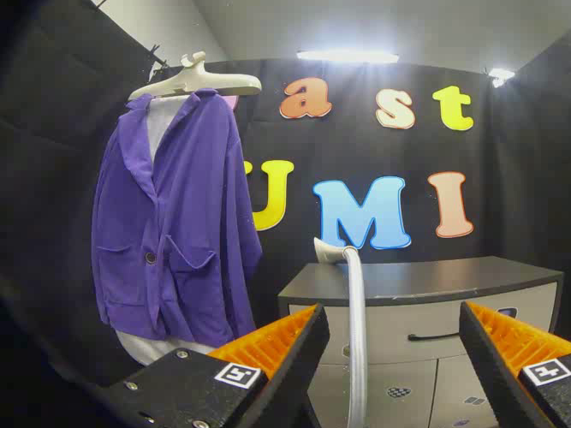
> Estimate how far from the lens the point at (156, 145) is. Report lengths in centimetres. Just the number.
54.2
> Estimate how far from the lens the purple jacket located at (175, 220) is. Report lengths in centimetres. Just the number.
49.3
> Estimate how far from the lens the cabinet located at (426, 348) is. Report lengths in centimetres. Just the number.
37.4
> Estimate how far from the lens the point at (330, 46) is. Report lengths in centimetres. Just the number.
271.3
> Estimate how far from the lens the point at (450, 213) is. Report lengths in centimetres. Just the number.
90.2
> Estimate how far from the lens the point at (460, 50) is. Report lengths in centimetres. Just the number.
212.4
